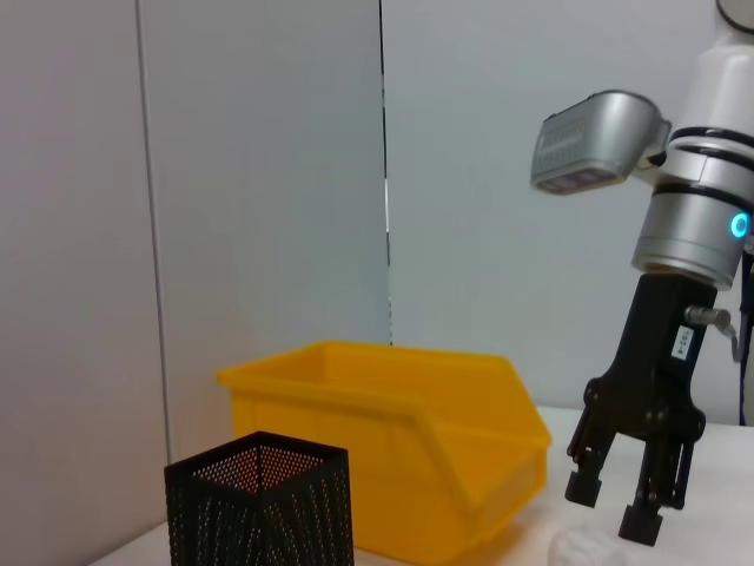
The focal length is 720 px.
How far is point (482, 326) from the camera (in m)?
0.90
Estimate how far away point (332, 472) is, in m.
0.39
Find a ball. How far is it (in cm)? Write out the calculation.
Pixel: (584, 550)
Opposite edges: (550, 545), (617, 545)
Size in pixels = 617 − 550 = 67 px
Real size ≈ 3.9 cm
Distance = focal length × real size / size in pixels = 720 × 3.9 / 67 = 41.9 cm
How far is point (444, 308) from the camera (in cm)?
91.3
